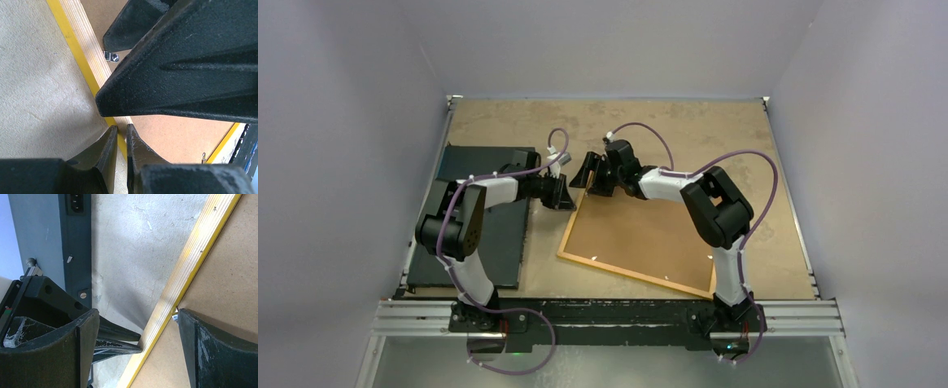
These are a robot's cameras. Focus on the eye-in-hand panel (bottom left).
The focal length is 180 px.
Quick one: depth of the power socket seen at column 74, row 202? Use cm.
The camera is 22.2 cm from the power socket seen at column 74, row 202.
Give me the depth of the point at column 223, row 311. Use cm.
Roughly 12.7 cm from the viewpoint.
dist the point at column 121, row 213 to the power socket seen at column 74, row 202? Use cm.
Just about 6.8 cm.
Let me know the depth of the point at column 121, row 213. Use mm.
Around 197 mm.
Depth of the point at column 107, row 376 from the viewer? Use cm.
I'd say 33.4 cm.
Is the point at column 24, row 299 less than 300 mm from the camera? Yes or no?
yes
